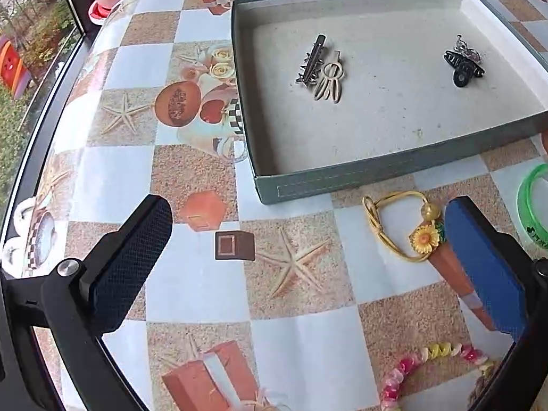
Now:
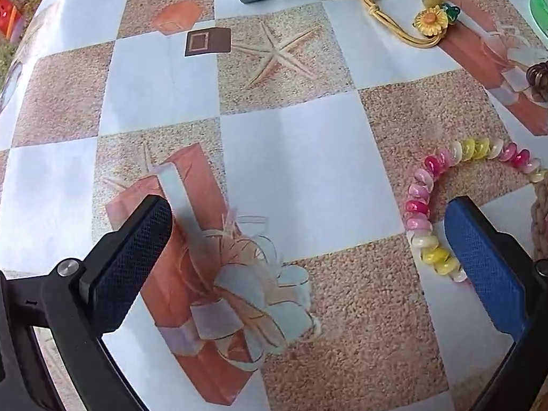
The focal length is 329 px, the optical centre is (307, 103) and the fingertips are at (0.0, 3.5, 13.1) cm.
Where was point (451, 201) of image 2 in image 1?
[415, 384]
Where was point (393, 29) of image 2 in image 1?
[392, 249]
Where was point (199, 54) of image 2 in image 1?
[227, 259]
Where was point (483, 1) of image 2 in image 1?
[476, 199]
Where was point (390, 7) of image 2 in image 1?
[392, 217]
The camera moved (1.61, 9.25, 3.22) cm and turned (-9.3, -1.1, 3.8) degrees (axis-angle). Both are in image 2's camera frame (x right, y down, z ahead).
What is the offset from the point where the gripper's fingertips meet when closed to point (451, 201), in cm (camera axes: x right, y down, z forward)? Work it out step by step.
In image 1: (415, 384)
Lens distortion: too large to triangulate
Depth by eye ≈ 10.4 cm
Right of the camera ≈ 5.0 cm
Down from the camera ≈ 3.4 cm
From the fingertips = (right, down, depth) - fingertips = (5.0, 3.4, 10.4) - (0.0, 3.5, 13.1) = (5.0, -0.1, -2.7) cm
If I closed now, would that point be between the fingertips? no
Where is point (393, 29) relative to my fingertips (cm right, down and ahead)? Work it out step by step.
In image 1: (392, 249)
Lens distortion: too large to triangulate
Depth by eye ≈ 16.1 cm
Right of the camera ≈ 4.4 cm
Down from the camera ≈ -3.8 cm
From the fingertips = (right, down, depth) - fingertips = (4.4, -3.8, 16.1) - (0.0, 3.5, 13.1) = (4.4, -7.3, 3.0) cm
If I closed now, would that point be between the fingertips? no
